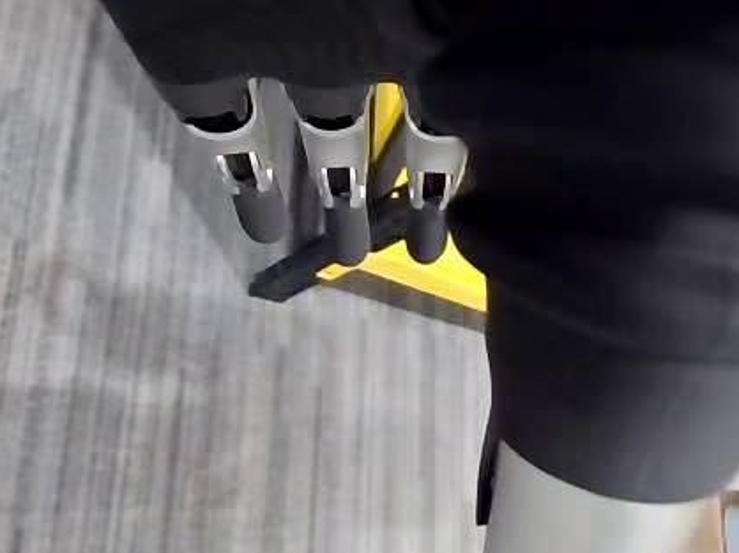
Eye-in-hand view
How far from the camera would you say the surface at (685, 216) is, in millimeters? It's about 46 millimeters away.
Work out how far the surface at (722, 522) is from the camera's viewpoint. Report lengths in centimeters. Maybe 97.8 centimeters.
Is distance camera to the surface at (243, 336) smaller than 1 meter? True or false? True
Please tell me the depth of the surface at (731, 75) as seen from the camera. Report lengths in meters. The camera is 0.041 meters from the surface at (731, 75).
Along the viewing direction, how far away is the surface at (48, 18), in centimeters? Depth: 68.6 centimeters.
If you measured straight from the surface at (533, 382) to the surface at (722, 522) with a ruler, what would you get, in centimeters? My estimate is 126.1 centimeters.
